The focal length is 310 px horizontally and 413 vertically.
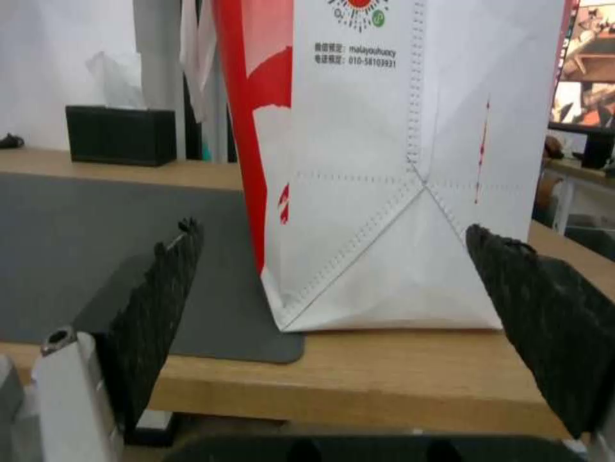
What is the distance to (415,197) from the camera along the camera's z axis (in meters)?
0.222

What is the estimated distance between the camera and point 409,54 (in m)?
0.210

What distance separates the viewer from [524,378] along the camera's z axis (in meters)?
0.213

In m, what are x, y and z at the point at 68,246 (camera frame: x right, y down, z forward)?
(-0.275, 0.012, 0.358)

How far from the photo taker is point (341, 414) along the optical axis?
20.3 cm

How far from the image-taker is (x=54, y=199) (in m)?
0.482

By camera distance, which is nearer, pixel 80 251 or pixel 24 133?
pixel 80 251

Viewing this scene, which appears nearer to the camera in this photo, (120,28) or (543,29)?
(543,29)

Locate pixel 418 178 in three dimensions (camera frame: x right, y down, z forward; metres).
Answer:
(0.079, -0.029, 0.221)

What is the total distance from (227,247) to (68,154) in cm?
68.1

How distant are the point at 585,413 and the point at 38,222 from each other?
53.5cm

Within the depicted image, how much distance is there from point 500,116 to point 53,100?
1019 millimetres

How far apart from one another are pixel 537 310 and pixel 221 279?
0.885 ft

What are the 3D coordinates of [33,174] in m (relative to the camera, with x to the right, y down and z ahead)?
(-0.523, -0.084, 0.594)

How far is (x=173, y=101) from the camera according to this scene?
0.973 meters

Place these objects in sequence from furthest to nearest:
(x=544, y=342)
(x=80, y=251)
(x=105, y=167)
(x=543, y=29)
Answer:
(x=105, y=167) > (x=80, y=251) > (x=543, y=29) > (x=544, y=342)

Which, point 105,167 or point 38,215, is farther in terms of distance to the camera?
point 105,167

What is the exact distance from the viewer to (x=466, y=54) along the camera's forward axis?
8.31 inches

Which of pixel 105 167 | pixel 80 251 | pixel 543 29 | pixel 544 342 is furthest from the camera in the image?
pixel 105 167

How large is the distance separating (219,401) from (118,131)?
2.217ft

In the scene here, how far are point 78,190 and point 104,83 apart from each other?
0.998 ft

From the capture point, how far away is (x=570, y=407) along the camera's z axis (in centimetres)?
7.7

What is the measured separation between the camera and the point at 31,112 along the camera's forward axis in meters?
0.824
